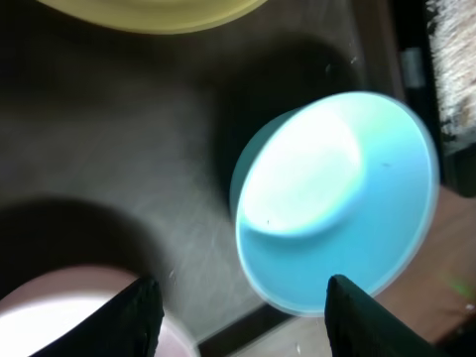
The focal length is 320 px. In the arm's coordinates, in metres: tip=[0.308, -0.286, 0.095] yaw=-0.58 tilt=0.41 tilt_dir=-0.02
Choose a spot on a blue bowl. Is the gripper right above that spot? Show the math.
Blue bowl: pixel (334, 184)
Where the gripper would land: (179, 200)
Error right in the image ≈ 0.098 m
Error up in the image ≈ 0.003 m
Image right, in the arm's axes = (cos(yaw), sin(yaw)) = (cos(-0.58), sin(-0.58)) = (0.836, -0.548)
Image up, in the arm's axes = (-sin(yaw), cos(yaw)) = (0.548, 0.836)
Move = error right * image right + error up * image up = 0.098 * (0.836, -0.548) + 0.003 * (0.548, 0.836) = (0.084, -0.051) m
Target = tip + move = (0.308, -0.286) + (0.084, -0.051) = (0.392, -0.337) m
Length of the move = sqrt(0.084^2 + (-0.051)^2) = 0.098 m
Lined up (within 0.02 m)? 0.098 >= 0.02, so no
